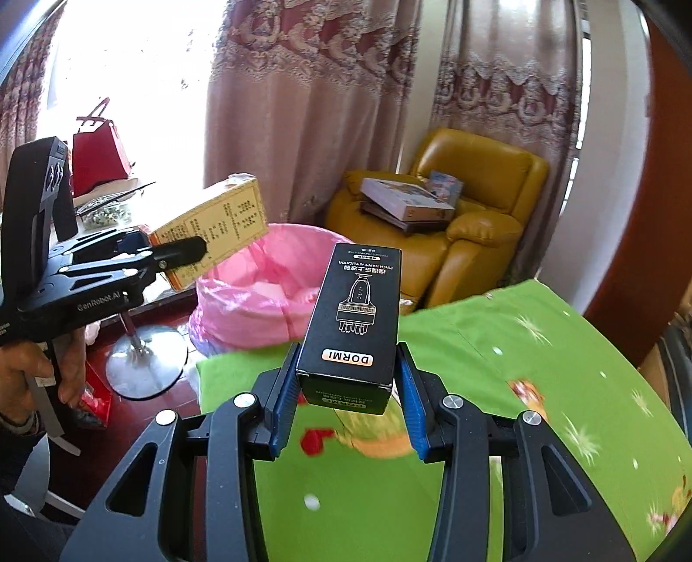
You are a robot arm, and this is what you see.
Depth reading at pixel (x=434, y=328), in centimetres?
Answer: Pixel (x=434, y=328) lies at roughly 31.2 cm from the camera.
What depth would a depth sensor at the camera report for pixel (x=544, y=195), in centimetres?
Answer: The range from the camera to pixel (x=544, y=195) is 125.5 cm.
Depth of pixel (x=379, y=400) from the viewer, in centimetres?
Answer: Seen from the camera, pixel (x=379, y=400) lies at a depth of 10.0 cm.
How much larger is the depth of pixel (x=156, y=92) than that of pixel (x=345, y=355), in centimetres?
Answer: The distance from the camera to pixel (x=156, y=92) exceeds that to pixel (x=345, y=355) by 59.3 cm.
